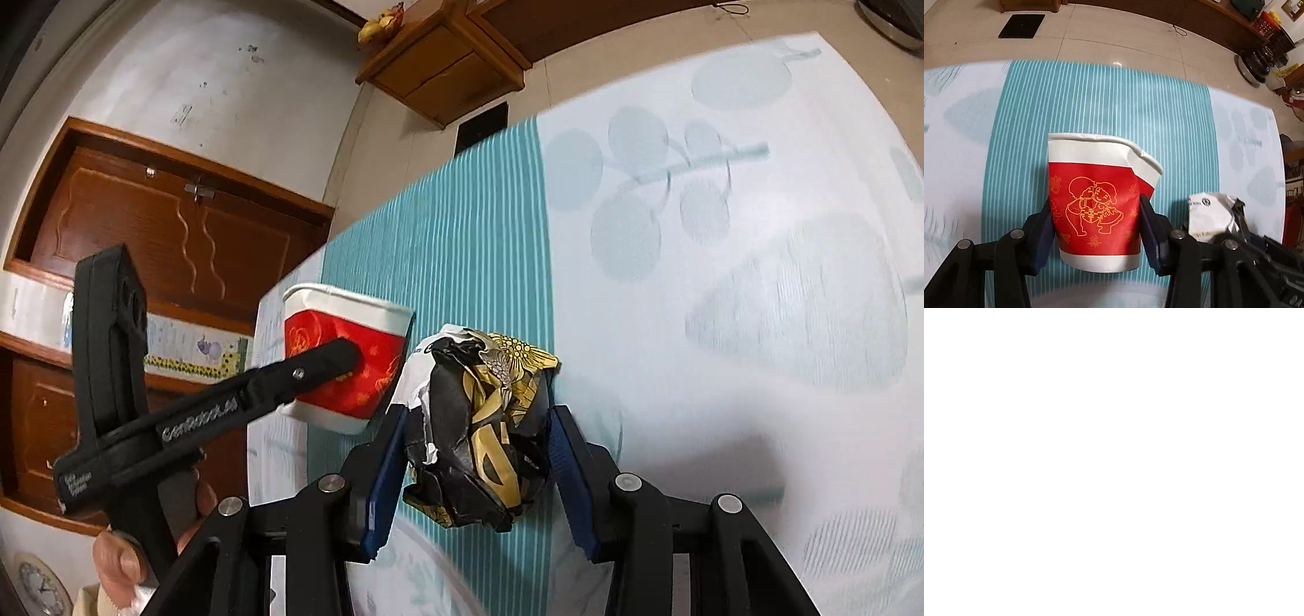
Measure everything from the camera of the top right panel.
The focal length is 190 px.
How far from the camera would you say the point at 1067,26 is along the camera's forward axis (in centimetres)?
103.2

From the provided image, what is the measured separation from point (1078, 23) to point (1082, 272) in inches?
54.16

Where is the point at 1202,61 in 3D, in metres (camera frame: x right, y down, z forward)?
(0.706, -0.707, 1.228)

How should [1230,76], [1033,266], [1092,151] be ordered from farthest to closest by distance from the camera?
1. [1230,76]
2. [1092,151]
3. [1033,266]

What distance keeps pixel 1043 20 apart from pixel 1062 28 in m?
0.176

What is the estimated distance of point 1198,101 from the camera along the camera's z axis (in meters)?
0.188

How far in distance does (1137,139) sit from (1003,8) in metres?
1.602

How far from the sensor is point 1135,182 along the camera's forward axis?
10.3 cm

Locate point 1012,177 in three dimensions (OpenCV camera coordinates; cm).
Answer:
(-7.8, 1.9, 13.1)

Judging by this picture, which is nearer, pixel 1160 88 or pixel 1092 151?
pixel 1092 151

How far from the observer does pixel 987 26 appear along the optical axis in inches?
36.39

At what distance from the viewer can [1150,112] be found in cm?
17.0

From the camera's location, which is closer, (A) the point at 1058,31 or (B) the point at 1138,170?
(B) the point at 1138,170

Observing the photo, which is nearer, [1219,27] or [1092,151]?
[1092,151]

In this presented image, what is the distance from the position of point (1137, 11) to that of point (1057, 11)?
0.617 metres

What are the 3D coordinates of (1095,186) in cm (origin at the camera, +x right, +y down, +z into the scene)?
(-0.9, 1.7, 9.6)

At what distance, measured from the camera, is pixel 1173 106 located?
17.8 centimetres

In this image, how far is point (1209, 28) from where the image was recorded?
120.8cm

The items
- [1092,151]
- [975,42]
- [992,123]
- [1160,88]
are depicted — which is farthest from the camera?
[975,42]

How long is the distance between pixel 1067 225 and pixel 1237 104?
24.5cm

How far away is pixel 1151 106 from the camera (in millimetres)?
171

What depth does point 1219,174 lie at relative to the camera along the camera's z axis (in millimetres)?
173

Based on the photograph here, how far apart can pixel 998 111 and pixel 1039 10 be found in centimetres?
144.8
